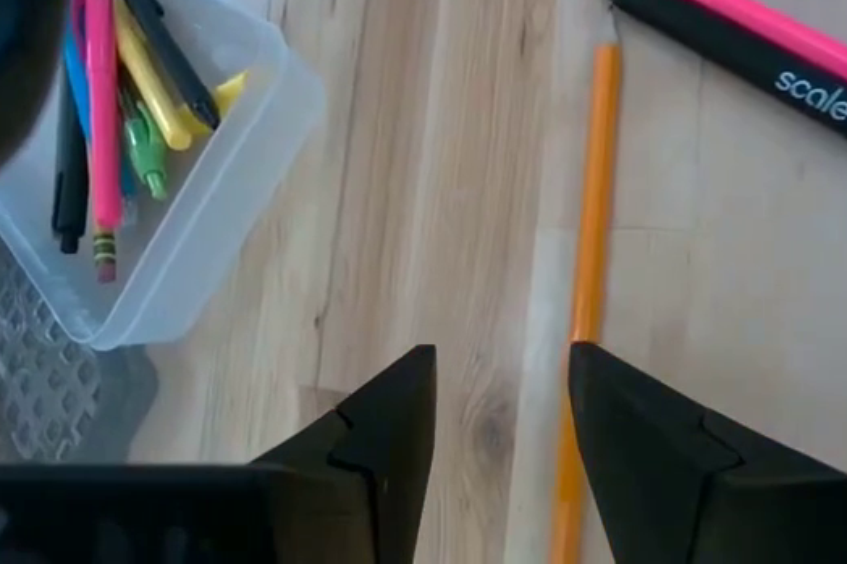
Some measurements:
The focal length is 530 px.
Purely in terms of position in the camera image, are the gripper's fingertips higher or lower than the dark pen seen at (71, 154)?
lower
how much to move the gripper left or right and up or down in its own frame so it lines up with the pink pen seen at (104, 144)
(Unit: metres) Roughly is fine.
left: 0.16 m / up: 0.03 m
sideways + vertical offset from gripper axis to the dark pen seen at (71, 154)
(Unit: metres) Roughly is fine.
left: 0.19 m / up: 0.03 m
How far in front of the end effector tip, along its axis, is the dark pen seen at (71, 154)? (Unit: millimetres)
~142 mm
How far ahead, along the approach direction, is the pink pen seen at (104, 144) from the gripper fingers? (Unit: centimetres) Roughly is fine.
~12 cm
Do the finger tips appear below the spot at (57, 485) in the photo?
no
